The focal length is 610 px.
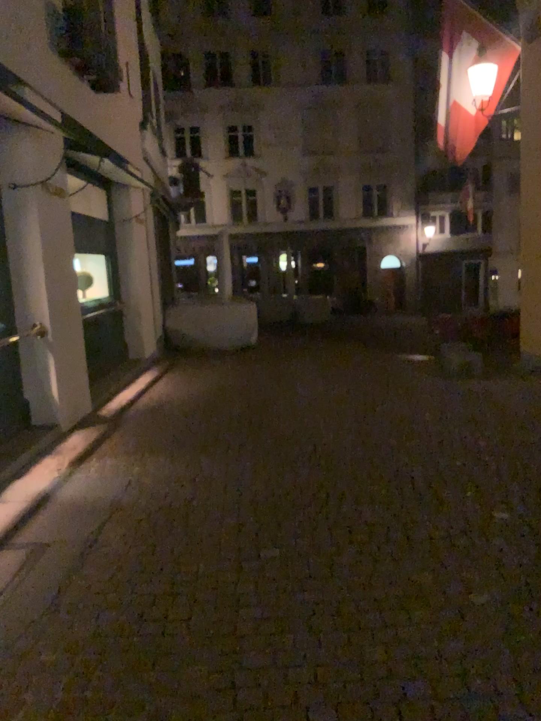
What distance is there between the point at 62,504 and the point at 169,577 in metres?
1.23

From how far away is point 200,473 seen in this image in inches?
175

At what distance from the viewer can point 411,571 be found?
9.59 feet

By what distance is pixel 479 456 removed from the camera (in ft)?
15.0

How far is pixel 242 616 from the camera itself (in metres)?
2.61

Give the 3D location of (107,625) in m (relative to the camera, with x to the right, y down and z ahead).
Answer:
(-0.68, 1.15, 2.55)

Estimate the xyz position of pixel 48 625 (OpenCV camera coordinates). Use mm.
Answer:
(-928, 1143, 2537)

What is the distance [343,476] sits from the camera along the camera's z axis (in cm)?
428

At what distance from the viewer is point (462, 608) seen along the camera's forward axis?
260 centimetres

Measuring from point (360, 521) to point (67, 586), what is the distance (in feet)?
5.37

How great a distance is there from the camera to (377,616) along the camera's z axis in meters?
2.57

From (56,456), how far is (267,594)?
8.73 ft

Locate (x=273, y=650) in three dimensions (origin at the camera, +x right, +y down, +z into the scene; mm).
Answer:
(16, 1171, 2377)

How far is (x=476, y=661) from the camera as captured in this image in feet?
7.43

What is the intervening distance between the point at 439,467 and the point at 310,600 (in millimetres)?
1961

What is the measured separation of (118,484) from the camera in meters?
4.20
